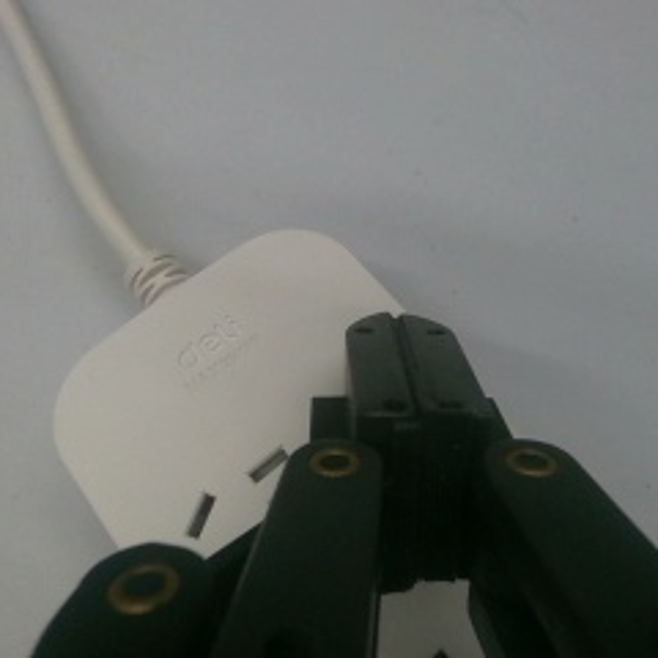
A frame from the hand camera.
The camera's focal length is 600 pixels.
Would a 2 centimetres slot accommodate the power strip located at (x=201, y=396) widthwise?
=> no
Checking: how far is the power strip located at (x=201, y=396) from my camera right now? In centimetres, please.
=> 11.3
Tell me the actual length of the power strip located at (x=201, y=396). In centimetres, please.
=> 6.9
